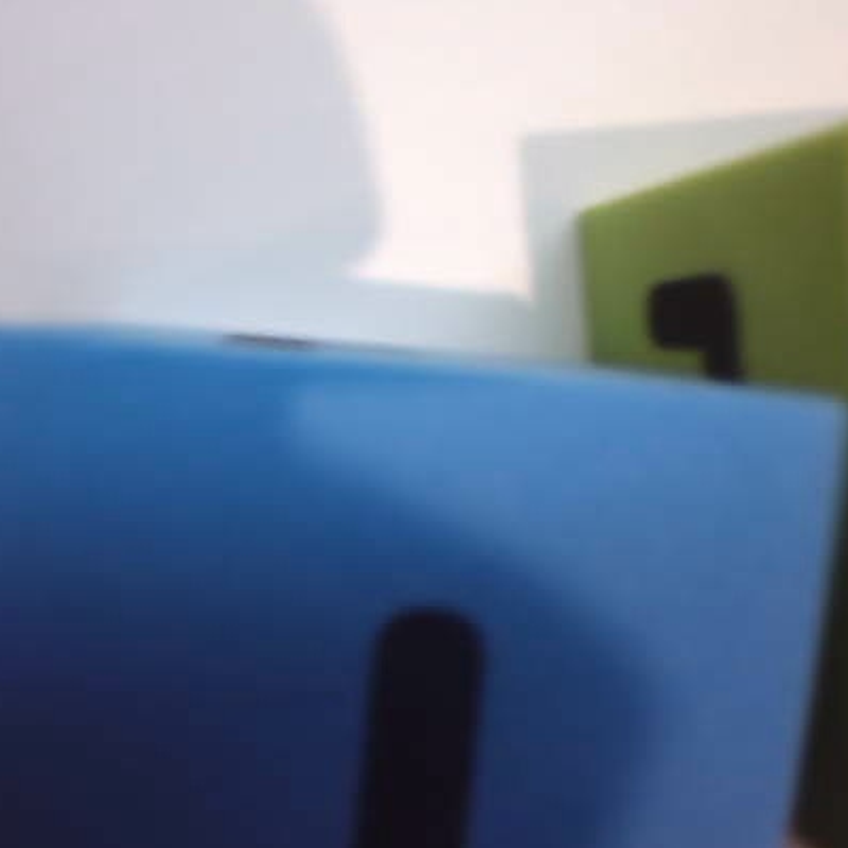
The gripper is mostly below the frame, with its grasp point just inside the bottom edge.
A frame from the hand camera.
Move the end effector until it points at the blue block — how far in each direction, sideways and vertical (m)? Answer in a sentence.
0.009 metres to the right and 0.046 metres up should do it.

